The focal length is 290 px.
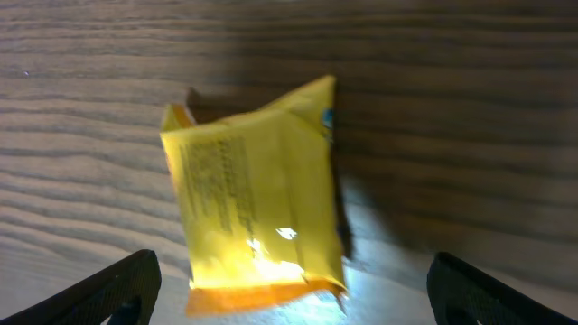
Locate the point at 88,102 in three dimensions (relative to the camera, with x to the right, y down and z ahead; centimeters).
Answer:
(-9.0, -2.7, 12.8)

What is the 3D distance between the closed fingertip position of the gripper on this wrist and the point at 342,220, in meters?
0.03

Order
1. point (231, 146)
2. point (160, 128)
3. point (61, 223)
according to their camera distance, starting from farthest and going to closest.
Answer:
1. point (61, 223)
2. point (160, 128)
3. point (231, 146)

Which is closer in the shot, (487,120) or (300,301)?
(487,120)

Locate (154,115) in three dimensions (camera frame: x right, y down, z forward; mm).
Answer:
(-57, -20, 122)

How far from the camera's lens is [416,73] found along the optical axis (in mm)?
96

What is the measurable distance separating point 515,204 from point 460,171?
21 mm

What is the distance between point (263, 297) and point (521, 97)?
0.11 m

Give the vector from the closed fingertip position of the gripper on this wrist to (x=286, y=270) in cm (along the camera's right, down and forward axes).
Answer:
(0.0, 0.2, 0.2)

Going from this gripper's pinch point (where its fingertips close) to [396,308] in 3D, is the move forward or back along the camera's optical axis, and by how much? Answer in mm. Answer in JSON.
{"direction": "forward", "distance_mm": 20}

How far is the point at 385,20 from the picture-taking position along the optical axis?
0.10m

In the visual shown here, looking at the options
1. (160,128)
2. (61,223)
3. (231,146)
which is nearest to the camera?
(231,146)

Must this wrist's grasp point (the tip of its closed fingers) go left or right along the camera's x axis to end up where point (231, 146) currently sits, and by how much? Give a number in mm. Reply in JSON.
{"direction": "left", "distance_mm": 17}

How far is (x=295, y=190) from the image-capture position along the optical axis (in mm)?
90

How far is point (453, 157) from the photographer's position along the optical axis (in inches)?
3.87

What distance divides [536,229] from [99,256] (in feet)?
0.61

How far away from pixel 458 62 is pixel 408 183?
42 mm

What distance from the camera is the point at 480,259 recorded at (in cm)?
10.3

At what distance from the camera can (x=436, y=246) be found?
0.348ft

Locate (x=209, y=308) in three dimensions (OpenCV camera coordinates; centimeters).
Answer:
(-3.1, 5.5, 11.0)

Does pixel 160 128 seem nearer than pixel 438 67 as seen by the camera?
No

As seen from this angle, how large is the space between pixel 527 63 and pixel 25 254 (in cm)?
24.3

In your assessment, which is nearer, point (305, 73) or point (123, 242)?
point (305, 73)

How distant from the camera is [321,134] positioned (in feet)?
0.30

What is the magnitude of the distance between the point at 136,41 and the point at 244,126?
67 mm

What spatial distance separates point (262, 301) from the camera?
4.11 inches

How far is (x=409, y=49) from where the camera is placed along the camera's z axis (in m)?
0.10
